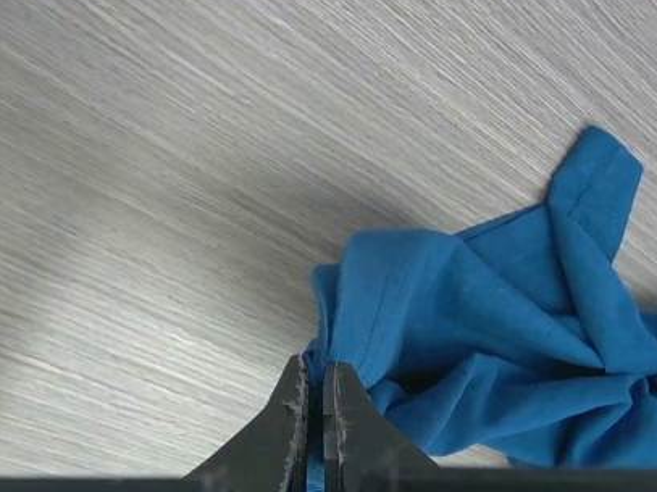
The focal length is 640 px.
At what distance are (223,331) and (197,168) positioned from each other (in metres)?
0.079

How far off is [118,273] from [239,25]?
4.87 inches

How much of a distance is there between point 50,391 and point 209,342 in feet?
0.244

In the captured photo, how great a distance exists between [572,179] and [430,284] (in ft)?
0.391

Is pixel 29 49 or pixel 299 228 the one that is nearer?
pixel 29 49

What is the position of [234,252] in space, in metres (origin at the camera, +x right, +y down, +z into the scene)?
(-0.045, 0.004, 0.306)

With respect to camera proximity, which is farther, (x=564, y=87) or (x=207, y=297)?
(x=564, y=87)

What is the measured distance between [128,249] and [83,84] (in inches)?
2.82

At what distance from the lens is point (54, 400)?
28.4 cm

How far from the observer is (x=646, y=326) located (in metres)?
0.380

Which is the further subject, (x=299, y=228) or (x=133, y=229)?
(x=299, y=228)

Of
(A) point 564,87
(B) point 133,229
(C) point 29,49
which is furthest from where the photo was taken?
(A) point 564,87

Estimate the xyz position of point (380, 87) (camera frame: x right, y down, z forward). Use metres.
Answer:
(0.026, -0.078, 0.321)

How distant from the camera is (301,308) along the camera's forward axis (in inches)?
12.76

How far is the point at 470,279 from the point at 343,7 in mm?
147

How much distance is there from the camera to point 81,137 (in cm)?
27.2

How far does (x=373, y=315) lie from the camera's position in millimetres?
289

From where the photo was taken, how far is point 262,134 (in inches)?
11.87

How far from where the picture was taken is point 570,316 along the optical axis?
36.7 centimetres

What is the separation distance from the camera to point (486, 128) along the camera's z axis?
1.144 ft

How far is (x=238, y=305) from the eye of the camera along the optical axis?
0.311 metres

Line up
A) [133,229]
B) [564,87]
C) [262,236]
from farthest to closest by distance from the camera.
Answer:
[564,87]
[262,236]
[133,229]

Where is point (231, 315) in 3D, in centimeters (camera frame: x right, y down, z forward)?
(-4.8, 3.4, 31.0)
